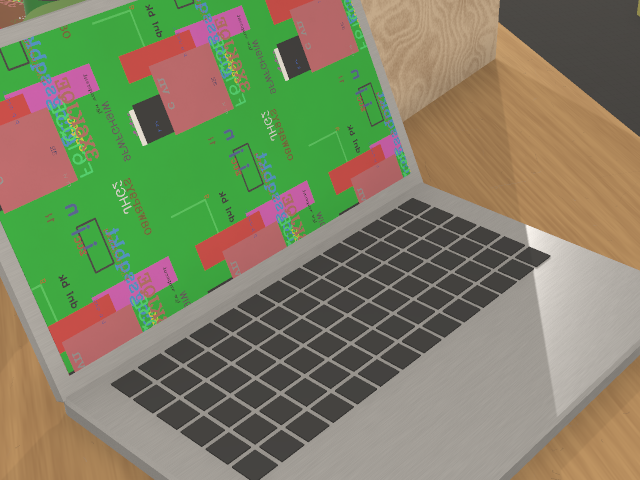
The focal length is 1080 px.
<question>What distance is there between the laptop at (277, 256) and the point at (400, 390) (cm)?</question>
<answer>14.1cm</answer>
<question>How far into the scene is the point at (421, 15), counting from the camera (cm)?</question>
<answer>84.6cm</answer>
<question>What's farther from the viewpoint: the point at (564, 169) or the laptop at (277, 256)?</question>
<answer>the point at (564, 169)</answer>
<question>How far is the point at (421, 15) located from the point at (520, 22) (cm)?</question>
<answer>198.3cm</answer>
